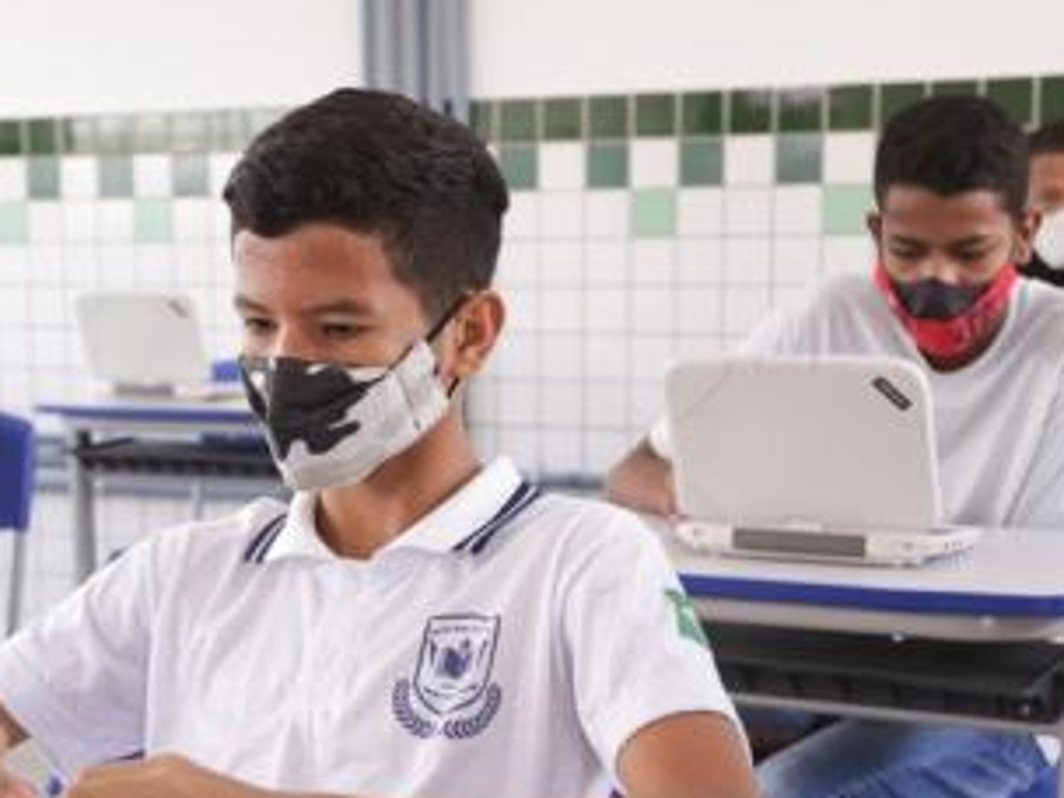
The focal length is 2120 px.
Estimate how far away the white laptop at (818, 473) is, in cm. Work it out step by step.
Endpoints: (676, 532), (977, 532)
Actual size ≈ 34.4 cm
Size in the image = 977 − 676 = 301 px
Distance = focal length × actual size ÷ size in the image = 2120 × 34.4 ÷ 301 = 242.3 cm
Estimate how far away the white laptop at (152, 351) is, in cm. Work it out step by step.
Endpoints: (82, 344), (204, 344)
Actual size ≈ 28.7 cm
Size in the image = 204 − 82 = 122 px
Distance = focal length × actual size ÷ size in the image = 2120 × 28.7 ÷ 122 = 498.7 cm
